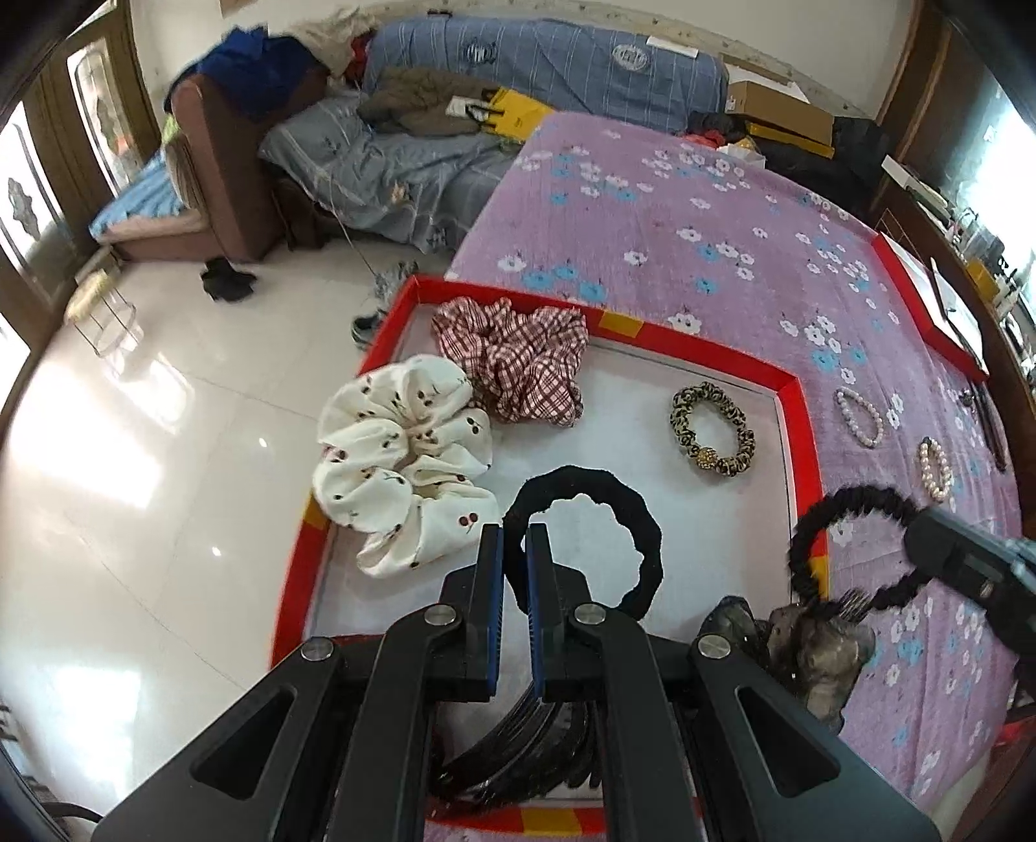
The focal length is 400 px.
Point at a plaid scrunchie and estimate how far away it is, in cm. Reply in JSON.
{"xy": [519, 358], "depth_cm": 18.6}
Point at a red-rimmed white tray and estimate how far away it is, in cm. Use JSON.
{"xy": [798, 414], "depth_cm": 21.7}
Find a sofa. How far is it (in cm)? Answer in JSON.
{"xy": [388, 142], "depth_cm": 106.4}
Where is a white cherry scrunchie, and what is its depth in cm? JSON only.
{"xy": [402, 466], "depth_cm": 16.5}
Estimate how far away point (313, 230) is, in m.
1.304
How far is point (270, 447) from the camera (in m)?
1.023
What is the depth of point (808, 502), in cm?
19.3
